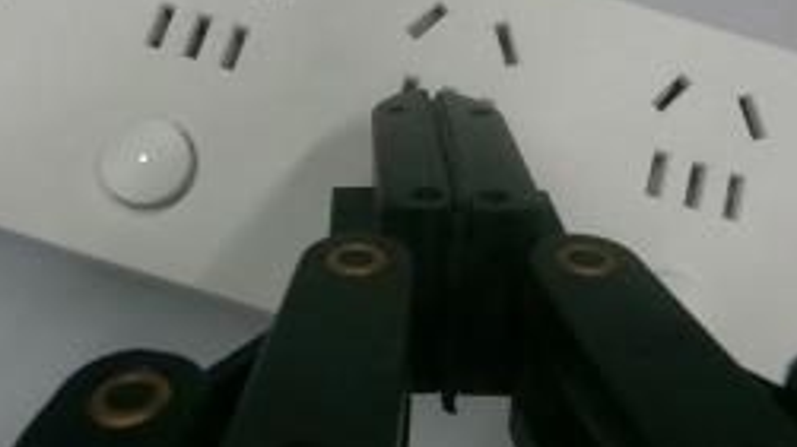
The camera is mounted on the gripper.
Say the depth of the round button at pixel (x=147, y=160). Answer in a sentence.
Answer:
The range from the camera to the round button at pixel (x=147, y=160) is 0.11 m.
